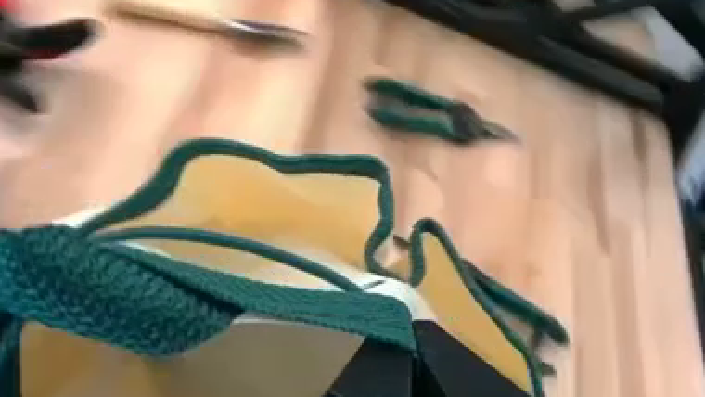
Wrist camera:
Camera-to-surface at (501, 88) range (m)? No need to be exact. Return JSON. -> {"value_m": 0.64}
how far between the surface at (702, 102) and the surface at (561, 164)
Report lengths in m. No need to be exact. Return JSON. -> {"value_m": 0.21}
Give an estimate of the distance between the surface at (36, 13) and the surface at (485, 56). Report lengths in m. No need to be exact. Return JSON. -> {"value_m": 0.43}
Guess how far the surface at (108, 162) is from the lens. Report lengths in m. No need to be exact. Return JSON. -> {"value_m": 0.44}
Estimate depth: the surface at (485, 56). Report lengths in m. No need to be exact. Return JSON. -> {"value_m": 0.66}
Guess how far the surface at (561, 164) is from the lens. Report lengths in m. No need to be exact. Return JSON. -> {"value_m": 0.61}
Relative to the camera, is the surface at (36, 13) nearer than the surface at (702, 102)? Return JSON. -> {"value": true}
